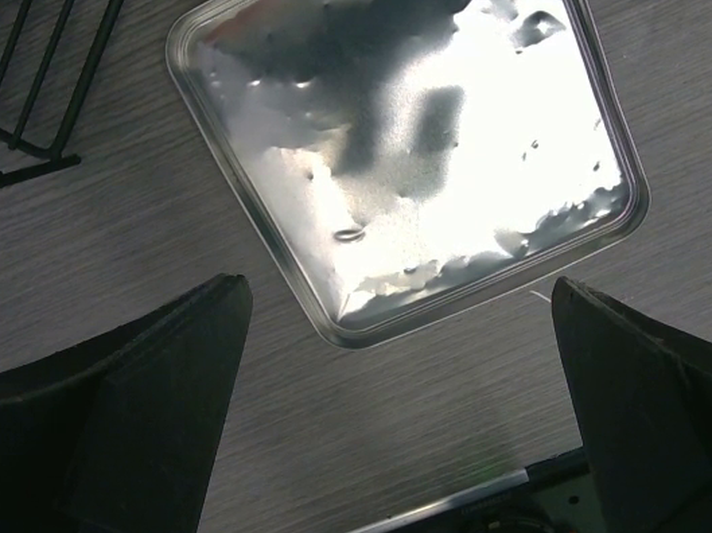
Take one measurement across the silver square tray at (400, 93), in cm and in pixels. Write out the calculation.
Real span ≈ 19.1 cm
Edges: (241, 201), (593, 29)
Span in the image = √((593 - 241)² + (201 - 29)²) = 392 px
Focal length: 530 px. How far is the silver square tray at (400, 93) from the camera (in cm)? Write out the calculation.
Depth = focal length · real span / span in the image = 530 · 19.1 / 392 = 25.8 cm
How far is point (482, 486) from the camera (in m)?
0.322
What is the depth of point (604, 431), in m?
0.112
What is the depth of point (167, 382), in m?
0.099
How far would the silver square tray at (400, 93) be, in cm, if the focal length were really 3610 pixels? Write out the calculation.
Depth = focal length · real span / span in the image = 3610 · 19.1 / 392 = 175.9 cm
